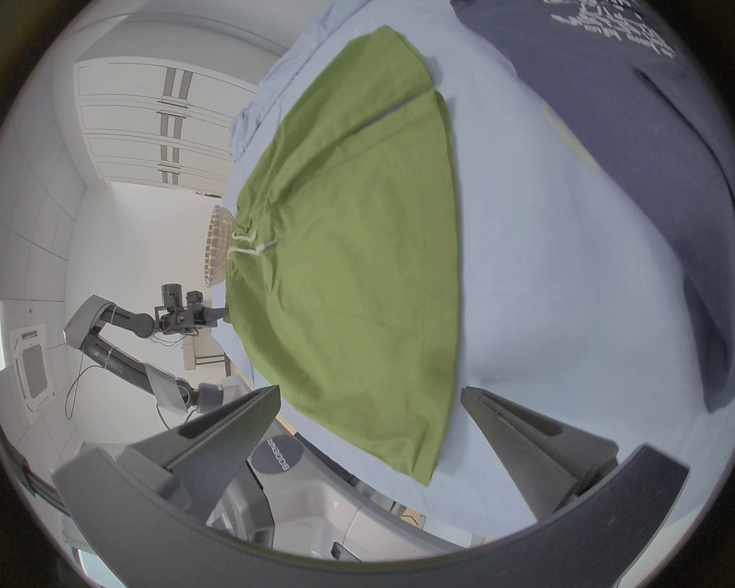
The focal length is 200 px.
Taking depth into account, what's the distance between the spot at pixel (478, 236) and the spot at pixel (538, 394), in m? About 0.082m.
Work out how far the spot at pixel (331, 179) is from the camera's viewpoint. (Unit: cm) About 18.6cm.
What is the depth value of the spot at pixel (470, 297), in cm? About 9.3cm.
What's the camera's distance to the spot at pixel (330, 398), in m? About 0.167m.
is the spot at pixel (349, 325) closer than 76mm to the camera No.
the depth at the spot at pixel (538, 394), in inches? About 2.6in.
